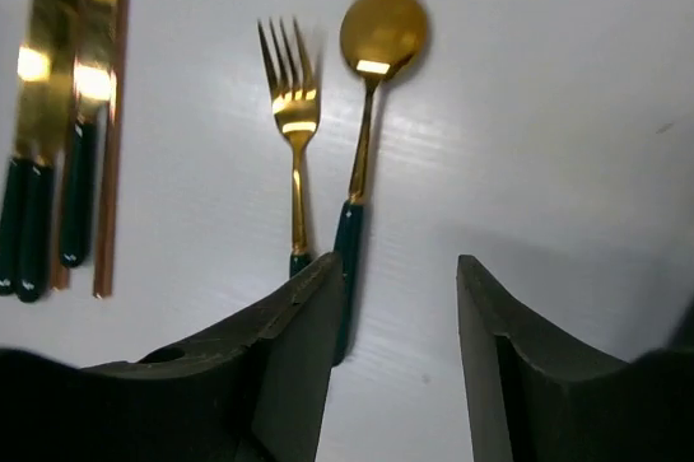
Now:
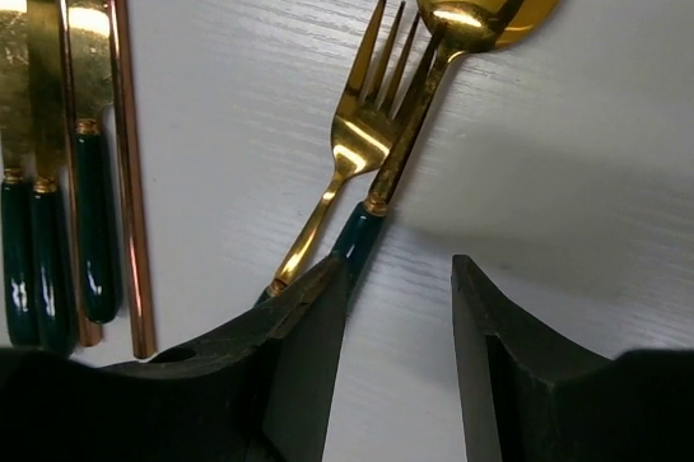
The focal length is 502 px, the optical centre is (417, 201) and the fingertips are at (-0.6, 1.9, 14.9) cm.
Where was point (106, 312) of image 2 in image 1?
[75, 257]
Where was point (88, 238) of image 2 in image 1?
[71, 200]
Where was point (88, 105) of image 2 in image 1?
[88, 104]
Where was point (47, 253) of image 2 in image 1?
[36, 214]
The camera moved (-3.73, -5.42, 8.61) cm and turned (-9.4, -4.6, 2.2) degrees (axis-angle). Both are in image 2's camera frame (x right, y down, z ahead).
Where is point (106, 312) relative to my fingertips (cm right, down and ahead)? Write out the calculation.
Same point in image 1: (75, 257)
Lens distortion: small
Without the rotation = (75, 257) rotated by (9.4, 4.6, -2.2) degrees = (134, 185)
Shift in y = 185 - 312 = -127 px
Pixels from centre = 185 - 201 = -16 px
Depth = (focal length * move down - pixels from centre * move ahead) / shift = (502 * (-5.42) - (-16) * 8.61) / (-127) = (-2720.84 - (-137.76)) / (-127) = -2583.08 / (-127) = 20.3 cm
Right of the camera ~ -12.8 cm
Down from the camera ~ 4.6 cm
Offset = (right, down, depth) - fingertips = (-12.8, 4.6, 20.3) - (-0.6, 1.9, 14.9) = (-12.2, 2.7, 5.4) cm
Between the fingers? no
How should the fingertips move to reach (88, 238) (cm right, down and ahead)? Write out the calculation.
Same point in image 1: (71, 200)
Lens distortion: small
Without the rotation = (71, 200) rotated by (9.4, 4.6, -2.2) degrees = (123, 131)
Shift in y = 131 - 238 = -107 px
Pixels from centre = 131 - 201 = -70 px
Depth = (focal length * move down - pixels from centre * move ahead) / shift = (502 * (-5.42) - (-70) * 8.61) / (-107) = (-2720.84 - (-602.7)) / (-107) = -2118.14 / (-107) = 19.8 cm
Right of the camera ~ -13.2 cm
Down from the camera ~ 1.5 cm
Offset = (right, down, depth) - fingertips = (-13.2, 1.5, 19.8) - (-0.6, 1.9, 14.9) = (-12.6, -0.4, 4.9) cm
Between the fingers? no
